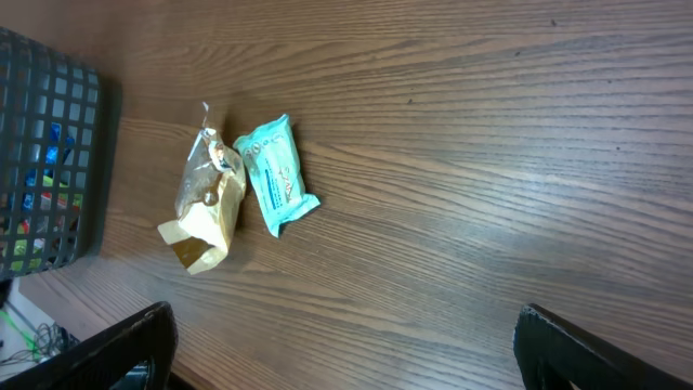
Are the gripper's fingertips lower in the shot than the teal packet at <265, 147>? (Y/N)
Y.
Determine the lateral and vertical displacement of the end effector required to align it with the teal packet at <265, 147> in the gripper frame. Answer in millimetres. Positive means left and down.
[93, 51]
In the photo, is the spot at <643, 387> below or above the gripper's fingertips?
Below.
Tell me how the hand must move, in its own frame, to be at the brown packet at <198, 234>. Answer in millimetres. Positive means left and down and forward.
[175, 147, 288]
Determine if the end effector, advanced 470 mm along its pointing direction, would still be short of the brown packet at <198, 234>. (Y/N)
N.
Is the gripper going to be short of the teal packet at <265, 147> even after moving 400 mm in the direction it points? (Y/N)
N.
